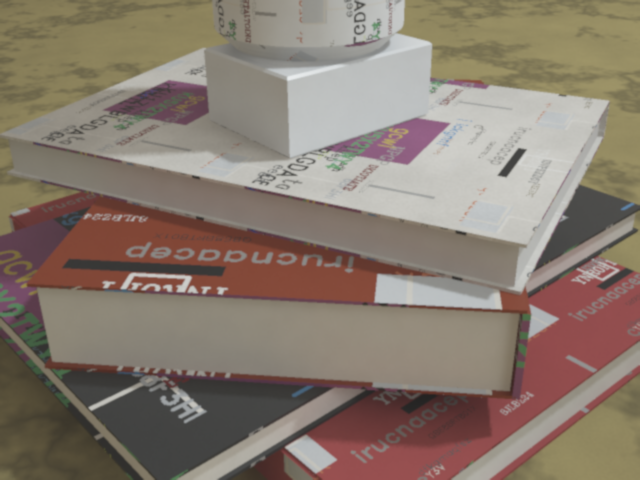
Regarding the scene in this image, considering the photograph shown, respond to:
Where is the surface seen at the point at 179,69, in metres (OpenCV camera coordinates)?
(-0.058, -0.070, 0.327)

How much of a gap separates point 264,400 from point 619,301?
0.13 metres

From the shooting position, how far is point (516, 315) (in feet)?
0.65

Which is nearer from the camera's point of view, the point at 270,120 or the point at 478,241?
the point at 478,241

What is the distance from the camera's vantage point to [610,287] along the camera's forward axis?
275 millimetres

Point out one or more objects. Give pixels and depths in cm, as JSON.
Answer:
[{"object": "box", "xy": [317, 94], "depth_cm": 23.9}]

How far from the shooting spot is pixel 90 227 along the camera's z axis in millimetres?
235

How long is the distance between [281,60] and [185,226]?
5.9 cm

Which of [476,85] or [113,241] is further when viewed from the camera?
[476,85]

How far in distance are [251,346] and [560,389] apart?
8.9 centimetres

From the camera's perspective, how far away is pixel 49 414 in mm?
245

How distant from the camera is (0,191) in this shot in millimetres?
390

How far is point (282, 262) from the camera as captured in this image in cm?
21.6

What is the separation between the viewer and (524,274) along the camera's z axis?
0.678 feet

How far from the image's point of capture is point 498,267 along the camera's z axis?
20.1 centimetres

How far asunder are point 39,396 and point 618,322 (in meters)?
0.19

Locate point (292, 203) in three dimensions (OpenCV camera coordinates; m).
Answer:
(-0.008, -0.010, 0.222)

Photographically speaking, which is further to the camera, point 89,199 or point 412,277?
point 89,199
